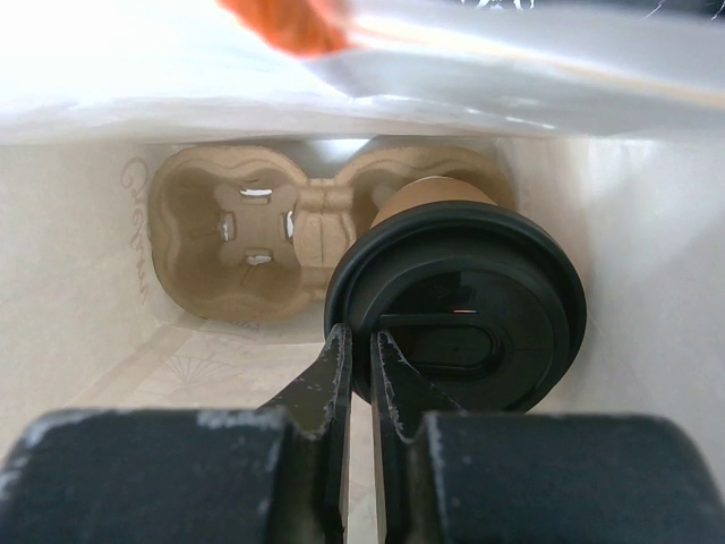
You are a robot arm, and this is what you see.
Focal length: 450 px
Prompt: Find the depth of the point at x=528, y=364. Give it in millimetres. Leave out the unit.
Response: 146

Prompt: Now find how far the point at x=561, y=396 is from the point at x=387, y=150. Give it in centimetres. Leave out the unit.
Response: 15.8

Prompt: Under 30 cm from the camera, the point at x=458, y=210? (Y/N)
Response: Y.

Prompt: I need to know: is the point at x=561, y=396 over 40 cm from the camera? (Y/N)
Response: N.

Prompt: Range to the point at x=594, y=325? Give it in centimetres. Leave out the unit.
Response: 15.2

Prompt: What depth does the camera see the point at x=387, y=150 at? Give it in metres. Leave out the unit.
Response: 0.255

